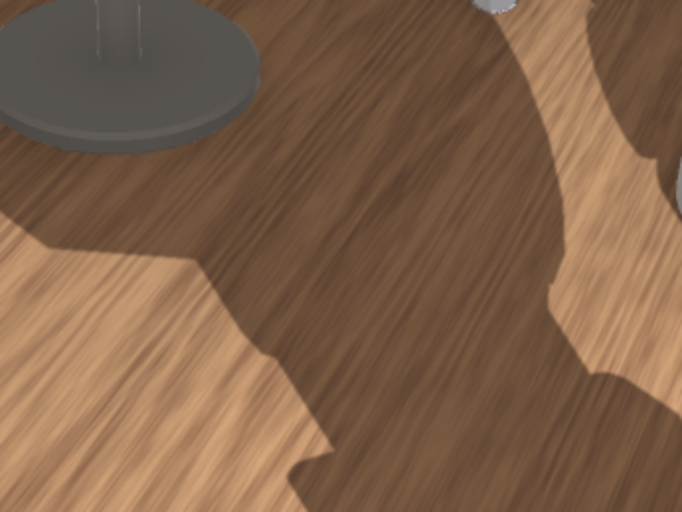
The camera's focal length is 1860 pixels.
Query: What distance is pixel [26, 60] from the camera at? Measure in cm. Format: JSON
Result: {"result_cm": 102}
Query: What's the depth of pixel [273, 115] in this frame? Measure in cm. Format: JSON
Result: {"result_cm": 101}
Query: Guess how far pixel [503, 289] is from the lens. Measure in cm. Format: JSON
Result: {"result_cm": 90}
